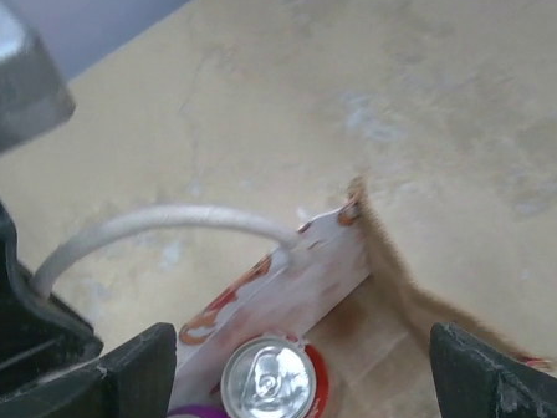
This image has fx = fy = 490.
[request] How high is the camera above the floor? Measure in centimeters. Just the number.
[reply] 38.9
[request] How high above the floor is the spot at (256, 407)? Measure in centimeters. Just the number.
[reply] 11.5
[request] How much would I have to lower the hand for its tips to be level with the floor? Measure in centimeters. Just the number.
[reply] 24.2
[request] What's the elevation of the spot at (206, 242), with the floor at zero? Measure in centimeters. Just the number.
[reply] 0.0
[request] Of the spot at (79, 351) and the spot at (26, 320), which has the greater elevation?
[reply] spot at (26, 320)
